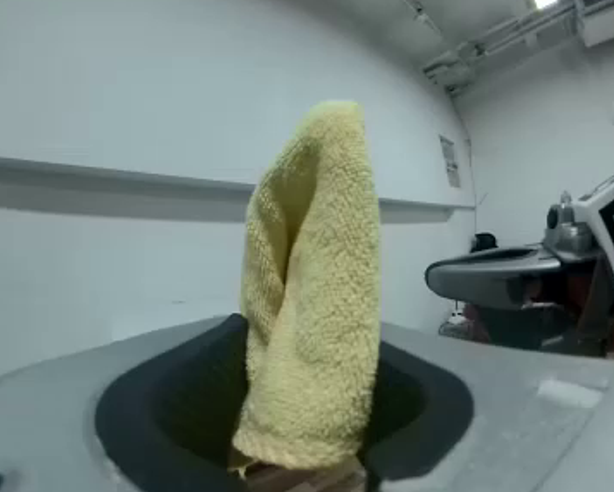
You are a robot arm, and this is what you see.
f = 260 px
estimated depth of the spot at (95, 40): 0.6 m.
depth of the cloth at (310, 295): 0.1 m.
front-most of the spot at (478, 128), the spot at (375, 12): The spot at (375, 12).
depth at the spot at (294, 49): 1.3 m.
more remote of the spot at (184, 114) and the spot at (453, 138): The spot at (453, 138).
